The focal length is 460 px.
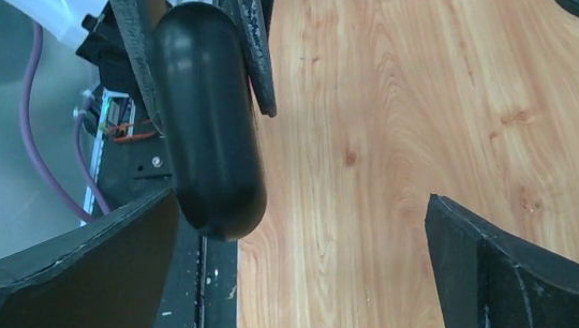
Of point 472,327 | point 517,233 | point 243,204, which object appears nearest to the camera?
point 472,327

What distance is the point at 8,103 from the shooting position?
0.583m

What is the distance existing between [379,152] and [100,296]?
0.382 metres

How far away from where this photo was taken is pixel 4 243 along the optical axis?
1.634 ft

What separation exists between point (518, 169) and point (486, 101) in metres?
0.080

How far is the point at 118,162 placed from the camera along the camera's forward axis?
1.673 ft

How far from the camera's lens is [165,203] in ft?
0.467

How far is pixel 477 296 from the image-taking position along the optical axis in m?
0.099

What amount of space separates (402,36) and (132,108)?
12.46 inches

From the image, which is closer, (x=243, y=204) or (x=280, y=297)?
(x=243, y=204)

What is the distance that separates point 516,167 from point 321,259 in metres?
0.203

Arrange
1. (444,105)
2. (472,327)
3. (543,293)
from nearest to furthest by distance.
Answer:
(543,293), (472,327), (444,105)

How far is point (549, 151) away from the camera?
16.55 inches

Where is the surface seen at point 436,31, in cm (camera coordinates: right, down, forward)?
(16.6, -14.9, 50.2)

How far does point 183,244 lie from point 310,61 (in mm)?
240

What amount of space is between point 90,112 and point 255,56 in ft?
1.547

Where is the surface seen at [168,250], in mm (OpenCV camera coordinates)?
(-37, 26, 145)

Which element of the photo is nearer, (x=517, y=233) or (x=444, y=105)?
(x=517, y=233)

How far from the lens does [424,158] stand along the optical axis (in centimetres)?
44.4

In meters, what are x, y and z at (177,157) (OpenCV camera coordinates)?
(-0.029, -0.002, 0.122)

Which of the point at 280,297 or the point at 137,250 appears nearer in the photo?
the point at 137,250

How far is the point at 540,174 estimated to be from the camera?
1.358 ft

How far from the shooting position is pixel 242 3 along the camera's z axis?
126 millimetres
